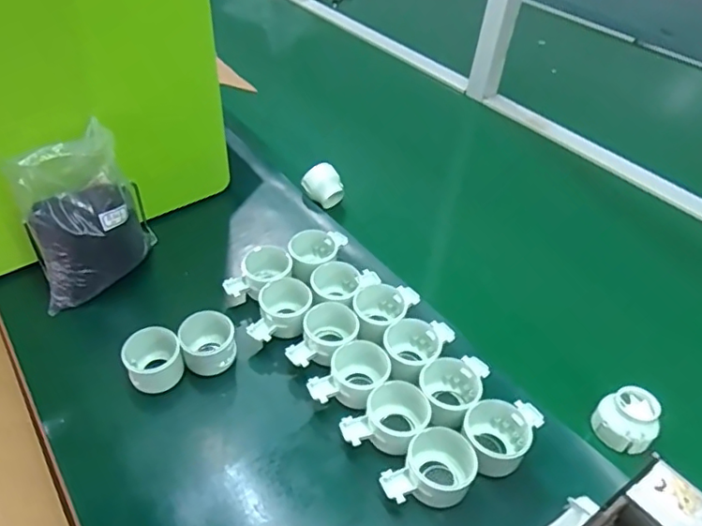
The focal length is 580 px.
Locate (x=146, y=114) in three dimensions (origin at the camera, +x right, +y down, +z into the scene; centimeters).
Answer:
(-24.9, -18.0, 67.7)

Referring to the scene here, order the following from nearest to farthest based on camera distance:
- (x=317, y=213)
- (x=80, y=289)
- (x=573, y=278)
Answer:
(x=80, y=289)
(x=317, y=213)
(x=573, y=278)

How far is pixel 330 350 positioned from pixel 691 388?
0.843m

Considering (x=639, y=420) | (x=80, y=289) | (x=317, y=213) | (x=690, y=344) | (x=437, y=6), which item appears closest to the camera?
(x=639, y=420)

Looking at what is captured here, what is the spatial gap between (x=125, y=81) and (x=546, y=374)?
1031mm

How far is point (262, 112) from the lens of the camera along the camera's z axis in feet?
4.444

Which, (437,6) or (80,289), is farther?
(437,6)

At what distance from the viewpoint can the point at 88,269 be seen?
0.658 m

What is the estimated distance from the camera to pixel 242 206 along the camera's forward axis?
81.8 centimetres

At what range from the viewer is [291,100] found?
141.1 centimetres

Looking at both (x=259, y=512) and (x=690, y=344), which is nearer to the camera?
(x=259, y=512)

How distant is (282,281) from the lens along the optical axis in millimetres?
678

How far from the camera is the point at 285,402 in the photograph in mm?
600

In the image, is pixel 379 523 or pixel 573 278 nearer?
pixel 379 523

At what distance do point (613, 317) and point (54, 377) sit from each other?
105.7cm

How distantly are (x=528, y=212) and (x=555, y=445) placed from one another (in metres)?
0.770

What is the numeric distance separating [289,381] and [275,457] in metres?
0.088

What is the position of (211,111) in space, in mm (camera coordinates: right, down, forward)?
(-185, -199, 742)

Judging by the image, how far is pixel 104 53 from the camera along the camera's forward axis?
540 mm

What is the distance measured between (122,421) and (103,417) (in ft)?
0.070

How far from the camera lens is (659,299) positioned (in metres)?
1.191

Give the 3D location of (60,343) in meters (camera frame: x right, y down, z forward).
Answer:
(-0.349, 0.097, 0.657)

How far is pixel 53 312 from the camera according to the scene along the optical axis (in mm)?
679
